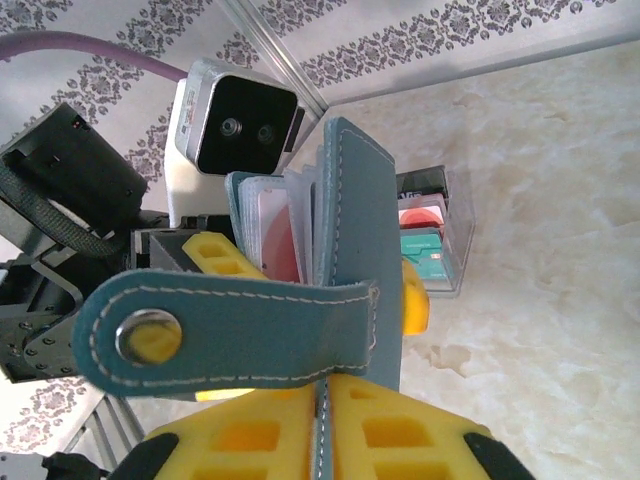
Operator: Please tell me the depth of the red card seen at (283, 240) as seen from the camera.
A: 24cm
B: 13cm
C: 81cm
D: 44cm
Robot: B
Operator: Please tell me the depth of the surface at (199, 86) as seen from the camera.
A: 8cm
B: 15cm
C: 4cm
Robot: B
Operator: Please tell me the depth of the surface at (429, 30) as seen from the camera.
A: 37cm
B: 62cm
C: 103cm
D: 22cm
Robot: B
